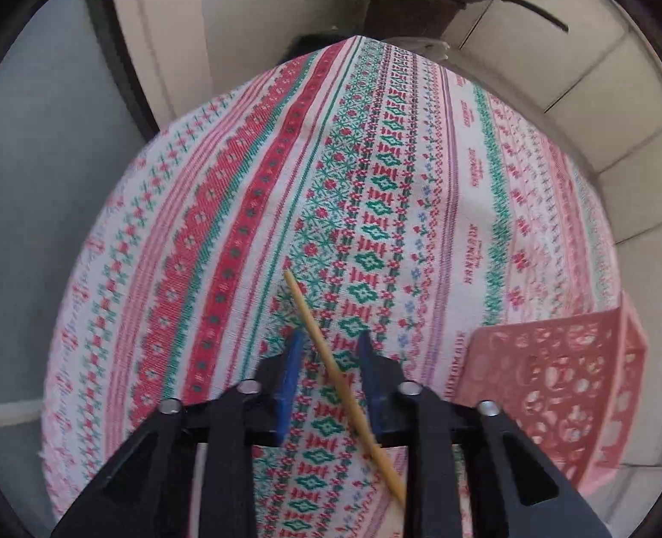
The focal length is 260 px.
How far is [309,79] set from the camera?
0.177 meters

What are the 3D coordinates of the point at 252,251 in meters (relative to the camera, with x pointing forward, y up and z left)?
(0.133, 0.009, 0.041)

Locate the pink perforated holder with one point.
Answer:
(559, 380)

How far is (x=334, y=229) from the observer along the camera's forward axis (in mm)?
143

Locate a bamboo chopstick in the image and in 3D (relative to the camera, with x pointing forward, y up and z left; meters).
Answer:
(302, 303), at (0.124, -0.016, 0.014)

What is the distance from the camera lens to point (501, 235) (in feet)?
0.526

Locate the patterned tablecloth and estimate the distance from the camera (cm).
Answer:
[229, 234], 13.3 cm

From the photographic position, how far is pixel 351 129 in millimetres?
164

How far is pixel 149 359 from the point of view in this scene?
109mm

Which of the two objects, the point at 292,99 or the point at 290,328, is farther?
the point at 292,99

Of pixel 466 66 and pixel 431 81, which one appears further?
pixel 466 66

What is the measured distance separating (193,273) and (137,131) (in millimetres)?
157

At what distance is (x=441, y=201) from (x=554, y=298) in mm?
135

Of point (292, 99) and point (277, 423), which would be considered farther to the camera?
point (292, 99)

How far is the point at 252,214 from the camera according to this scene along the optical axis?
0.453ft

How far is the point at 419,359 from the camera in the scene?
0.441 feet

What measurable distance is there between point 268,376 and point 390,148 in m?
0.156

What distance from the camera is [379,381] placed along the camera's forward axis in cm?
8.5

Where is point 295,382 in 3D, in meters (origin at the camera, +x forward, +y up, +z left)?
(0.091, -0.042, 0.013)

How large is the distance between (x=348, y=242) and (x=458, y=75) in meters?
0.252
